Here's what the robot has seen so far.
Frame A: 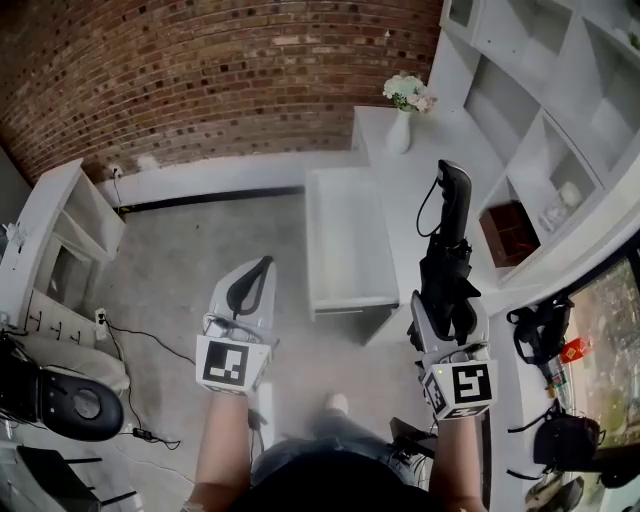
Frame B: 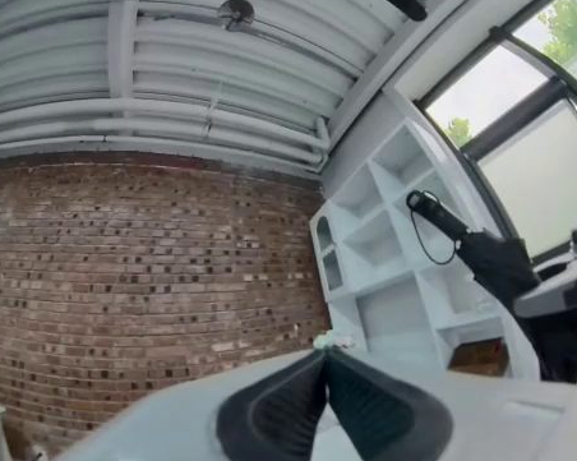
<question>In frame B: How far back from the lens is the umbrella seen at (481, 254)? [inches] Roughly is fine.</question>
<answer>6 inches</answer>
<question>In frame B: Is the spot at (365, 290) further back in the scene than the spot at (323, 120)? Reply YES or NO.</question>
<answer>NO</answer>
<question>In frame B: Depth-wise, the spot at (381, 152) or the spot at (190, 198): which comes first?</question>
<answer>the spot at (381, 152)</answer>
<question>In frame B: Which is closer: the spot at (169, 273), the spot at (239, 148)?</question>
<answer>the spot at (169, 273)</answer>
